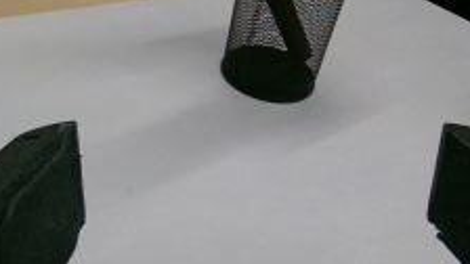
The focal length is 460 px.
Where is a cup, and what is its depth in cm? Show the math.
Location: (286, 24)
Edges: (234, 9), (329, 37)
Apparent span = sqrt((329 - 234)^2 + (37 - 9)^2) = 99 px
Actual span ≈ 7.4 cm
Depth = focal length * actual span / apparent span = 460 * 7.4 / 99 = 34.4 cm
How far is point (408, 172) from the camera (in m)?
0.332
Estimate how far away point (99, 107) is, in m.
0.323
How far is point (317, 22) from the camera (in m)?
0.329
